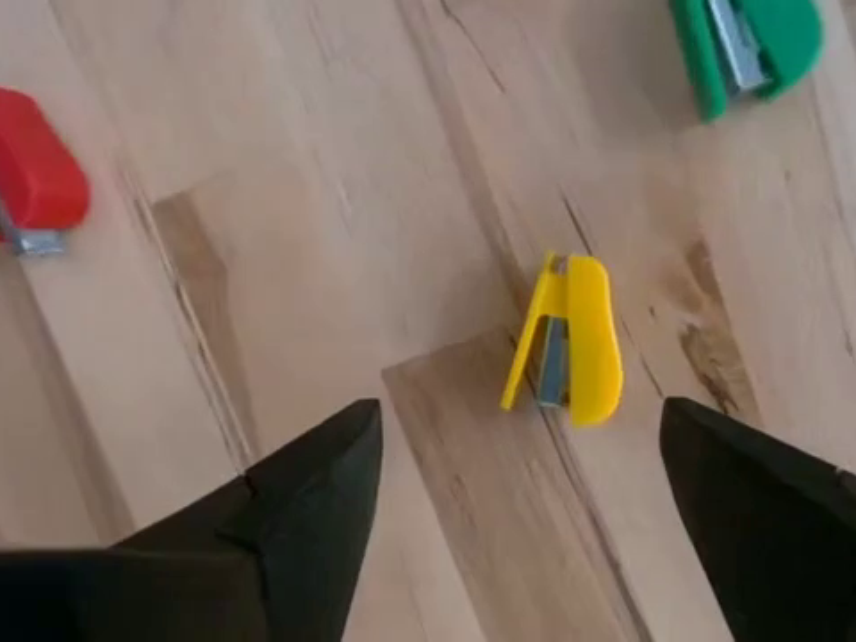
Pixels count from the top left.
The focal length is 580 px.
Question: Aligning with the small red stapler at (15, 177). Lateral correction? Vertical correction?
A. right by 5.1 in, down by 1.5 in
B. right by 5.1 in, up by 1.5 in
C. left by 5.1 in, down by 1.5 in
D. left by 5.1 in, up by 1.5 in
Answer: D

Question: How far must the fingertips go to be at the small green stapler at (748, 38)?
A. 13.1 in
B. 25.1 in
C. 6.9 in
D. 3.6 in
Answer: D

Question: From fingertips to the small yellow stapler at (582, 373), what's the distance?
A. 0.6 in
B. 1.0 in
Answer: B

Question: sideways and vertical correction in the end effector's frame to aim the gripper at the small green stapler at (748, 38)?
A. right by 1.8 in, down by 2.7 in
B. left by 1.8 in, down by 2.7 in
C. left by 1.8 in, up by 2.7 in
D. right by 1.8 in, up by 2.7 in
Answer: D

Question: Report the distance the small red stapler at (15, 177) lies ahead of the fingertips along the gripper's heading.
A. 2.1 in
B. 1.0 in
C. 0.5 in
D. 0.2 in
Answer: A

